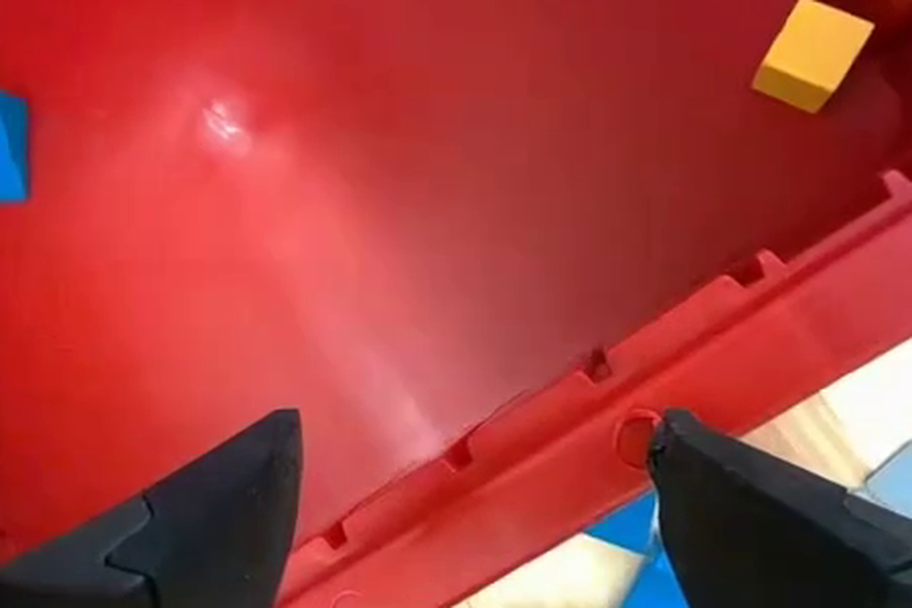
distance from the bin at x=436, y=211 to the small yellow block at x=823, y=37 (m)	0.179
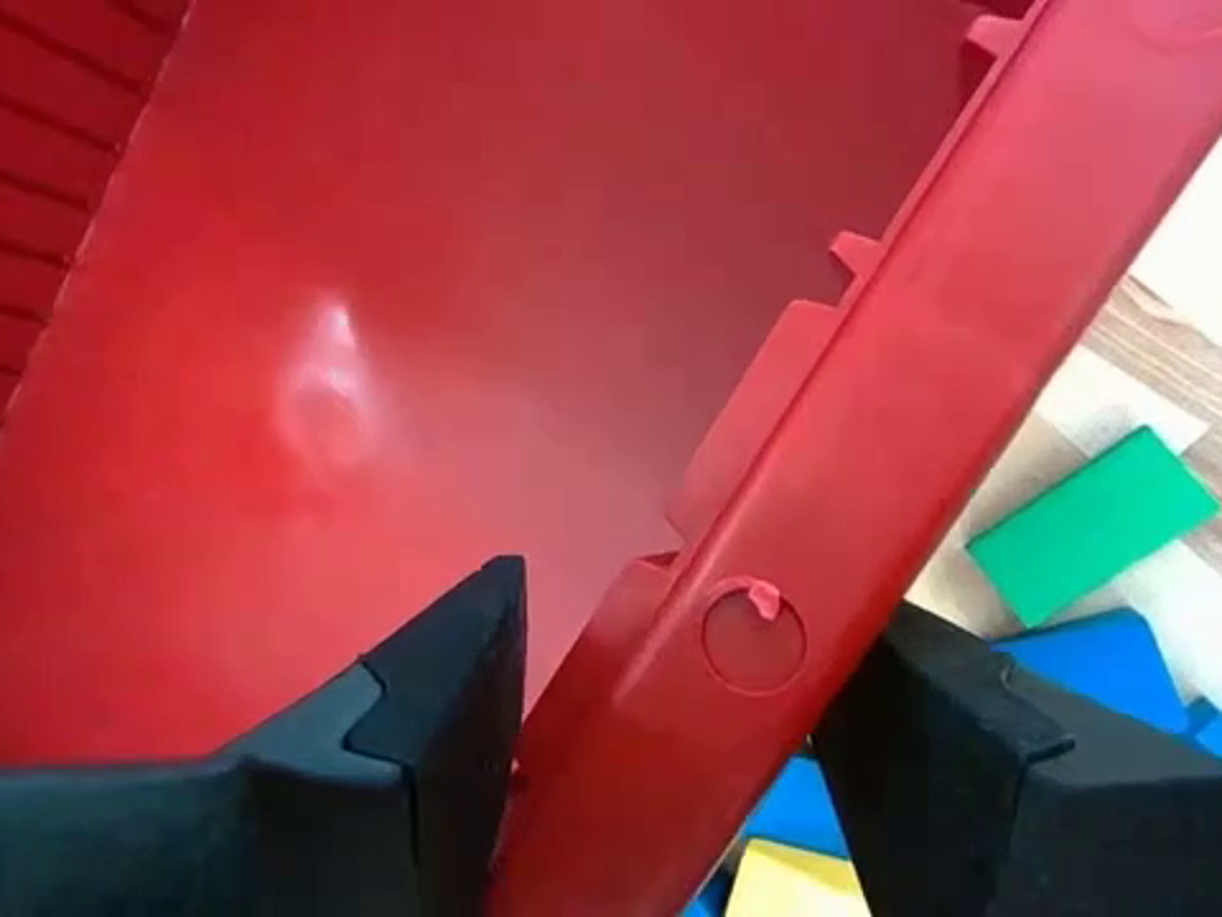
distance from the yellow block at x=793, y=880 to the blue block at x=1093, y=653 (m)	0.114
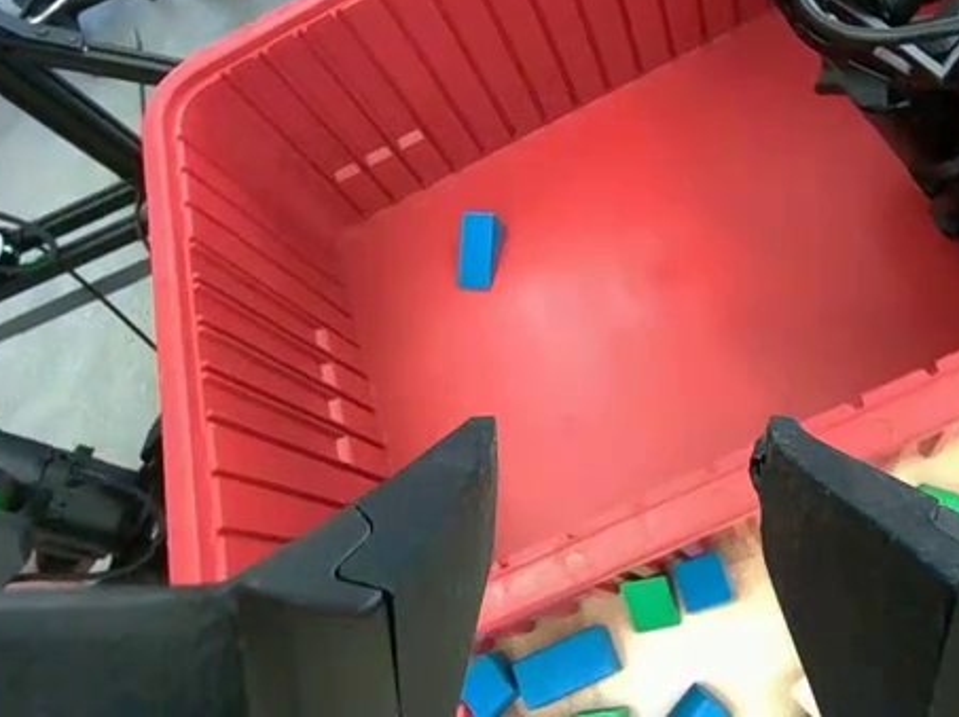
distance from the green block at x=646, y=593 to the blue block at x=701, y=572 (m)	0.038
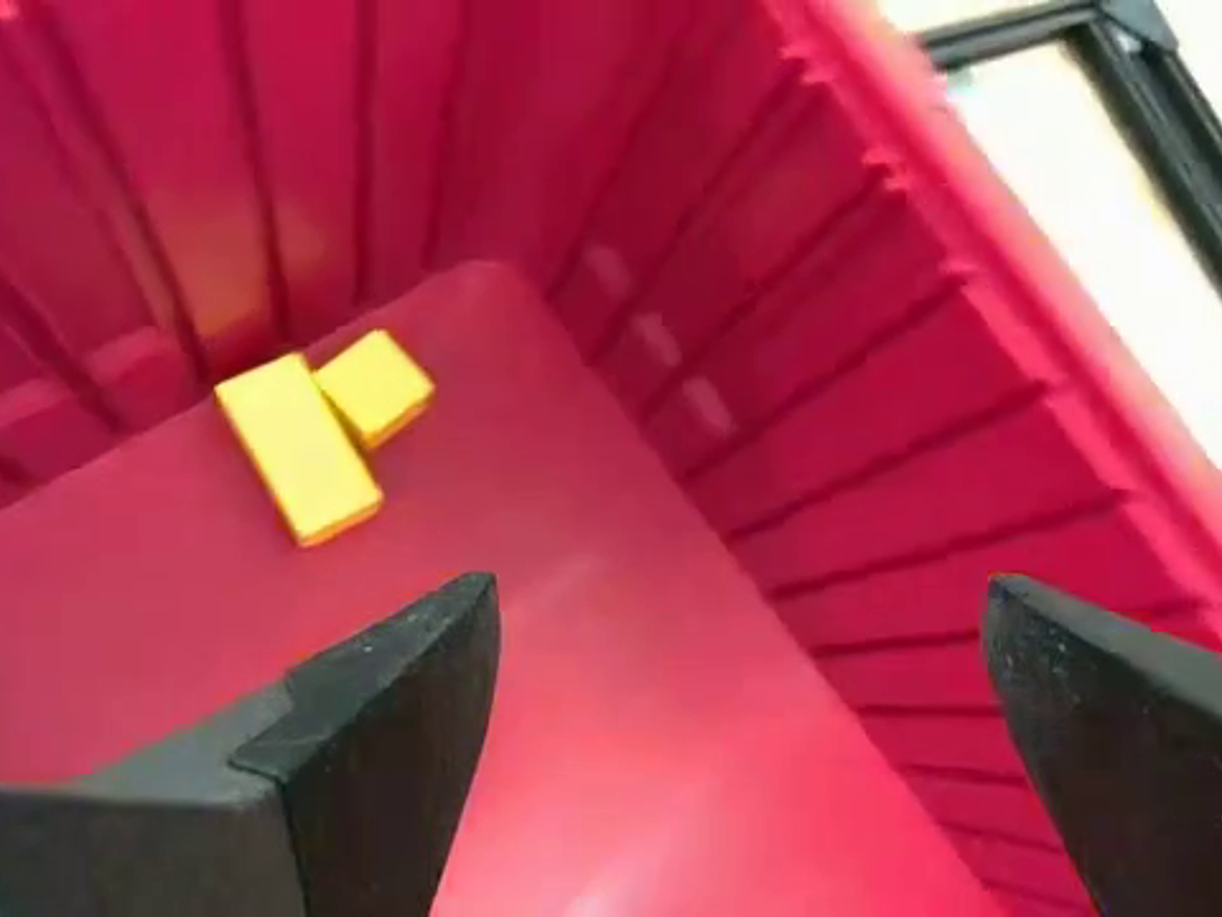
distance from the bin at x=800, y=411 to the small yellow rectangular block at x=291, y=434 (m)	0.174
